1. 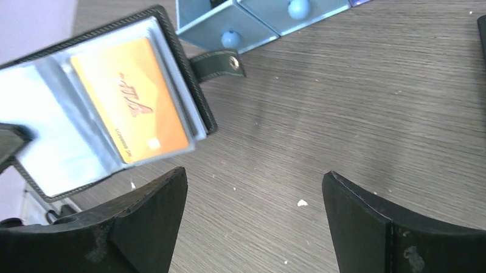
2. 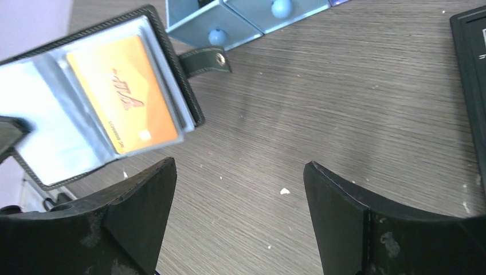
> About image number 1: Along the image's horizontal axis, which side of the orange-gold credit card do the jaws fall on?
right
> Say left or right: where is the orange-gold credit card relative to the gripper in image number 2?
left
